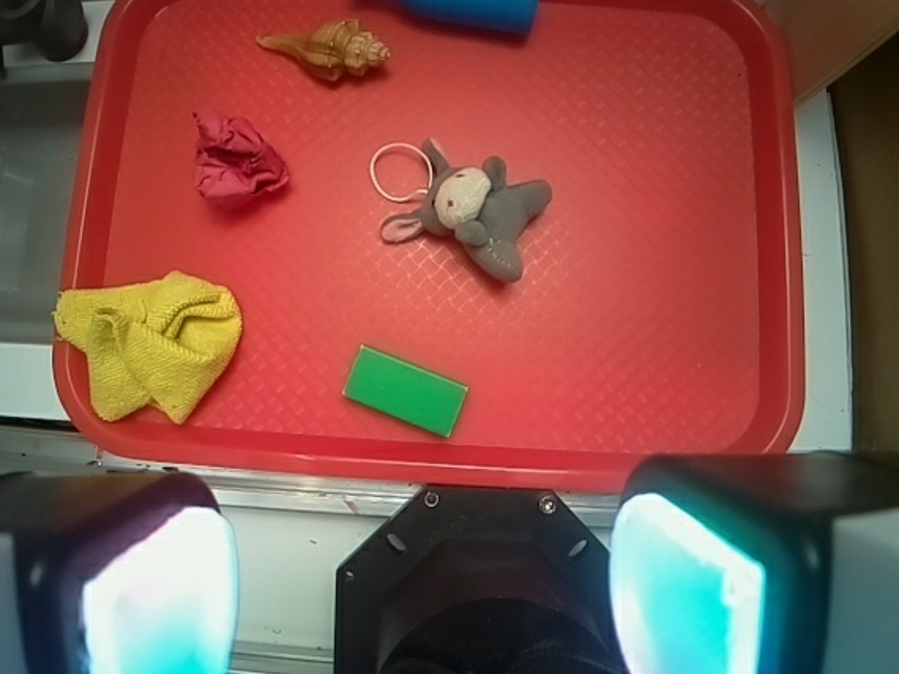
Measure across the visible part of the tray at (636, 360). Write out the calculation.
Real size ~ 42.0 cm
Opposite edges: (73, 198), (798, 239)
Size in the image = sqrt((798 - 73)**2 + (239 - 198)**2) = 726 px
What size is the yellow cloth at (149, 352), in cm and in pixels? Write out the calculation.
Real size ~ 8.1 cm
Opposite edges: (87, 363), (240, 336)
Size in the image = sqrt((240 - 87)**2 + (363 - 336)**2) = 155 px
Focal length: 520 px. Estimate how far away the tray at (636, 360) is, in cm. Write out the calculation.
Depth = focal length * real size / size in the image = 520 * 42.0 / 726 = 30.1 cm
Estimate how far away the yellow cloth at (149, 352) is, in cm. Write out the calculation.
Depth = focal length * real size / size in the image = 520 * 8.1 / 155 = 27.2 cm
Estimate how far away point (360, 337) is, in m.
0.294
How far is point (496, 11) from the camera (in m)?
0.297
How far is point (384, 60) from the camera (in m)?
0.310
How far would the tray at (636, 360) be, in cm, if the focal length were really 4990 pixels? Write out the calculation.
Depth = focal length * real size / size in the image = 4990 * 42.0 / 726 = 288.7 cm
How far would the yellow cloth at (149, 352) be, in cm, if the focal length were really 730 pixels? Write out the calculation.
Depth = focal length * real size / size in the image = 730 * 8.1 / 155 = 38.1 cm
